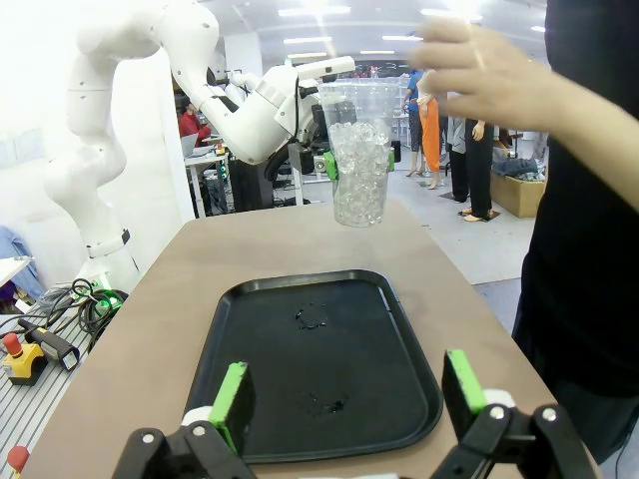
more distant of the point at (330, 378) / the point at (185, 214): the point at (185, 214)
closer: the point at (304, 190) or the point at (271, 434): the point at (271, 434)
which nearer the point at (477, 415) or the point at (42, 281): the point at (477, 415)
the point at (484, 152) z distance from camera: 284 cm
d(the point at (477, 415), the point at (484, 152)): 323 cm
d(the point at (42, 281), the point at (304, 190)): 302 cm
